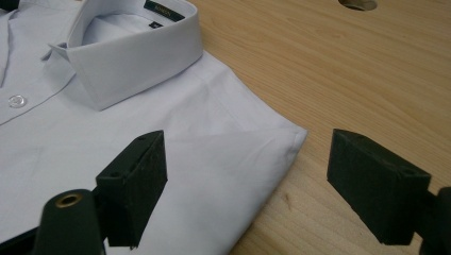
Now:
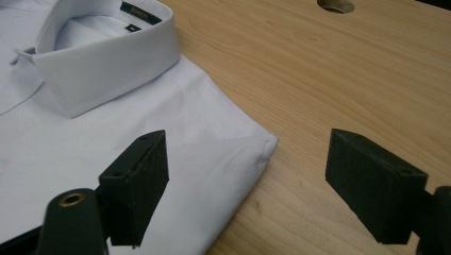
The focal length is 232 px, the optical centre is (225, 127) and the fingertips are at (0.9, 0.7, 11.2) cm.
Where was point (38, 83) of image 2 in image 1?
[69, 76]
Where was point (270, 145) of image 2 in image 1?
[300, 136]
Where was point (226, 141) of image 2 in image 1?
[253, 134]
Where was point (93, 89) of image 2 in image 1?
[121, 83]
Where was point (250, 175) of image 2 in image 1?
[281, 166]
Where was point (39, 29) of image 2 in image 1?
[71, 25]
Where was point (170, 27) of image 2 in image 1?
[194, 23]
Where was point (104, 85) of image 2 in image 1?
[132, 79]
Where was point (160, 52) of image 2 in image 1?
[184, 47]
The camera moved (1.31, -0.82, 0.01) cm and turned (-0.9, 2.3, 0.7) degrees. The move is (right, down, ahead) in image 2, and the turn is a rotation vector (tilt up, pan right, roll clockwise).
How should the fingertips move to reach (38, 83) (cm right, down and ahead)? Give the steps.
Same point in image 1: (69, 76)
Lens distortion: small
With the camera's turn undone = (69, 76) rotated by (0.9, -2.3, -0.7) degrees = (54, 73)
Disparity in x = 54 - 38 = 16 px
Pixels from centre = 54 - 225 = -171 px
Depth = (focal length · move right - pixels from centre · move ahead) / disparity = (232 · 1.31 - (-171) · 0.01) / 16 = (303.92 - (-1.71)) / 16 = 305.63 / 16 = 19.1 cm
Right of the camera = (x - centre x) · depth / focal length = (38 - 225) · 19.1 / 232 = -15.4 cm
Down from the camera = (y - centre y) · depth / focal length = (83 - 127) · 19.1 / 232 = -3.6 cm
From the fingertips = (right, down, depth) - fingertips = (-15.4, -3.6, 19.1) - (0.9, 0.7, 11.2) = (-16.3, -4.3, 7.9) cm
Would closing now pinch that exact spot? no
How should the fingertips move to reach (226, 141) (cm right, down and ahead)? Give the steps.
Same point in image 1: (253, 134)
Lens distortion: small
With the camera's turn undone = (253, 134) rotated by (0.9, -2.3, -0.7) degrees = (244, 130)
Disparity in x = 244 - 226 = 18 px
Pixels from centre = 244 - 225 = 19 px
Depth = (focal length · move right - pixels from centre · move ahead) / disparity = (232 · 1.31 - 19 · 0.01) / 18 = (303.92 - 0.19) / 18 = 303.73 / 18 = 16.9 cm
Right of the camera = (x - centre x) · depth / focal length = (226 - 225) · 16.9 / 232 = 0.1 cm
Down from the camera = (y - centre y) · depth / focal length = (141 - 127) · 16.9 / 232 = 1.0 cm
From the fingertips = (right, down, depth) - fingertips = (0.1, 1.0, 16.9) - (0.9, 0.7, 11.2) = (-0.8, 0.3, 5.7) cm
Would closing now pinch that exact spot? no
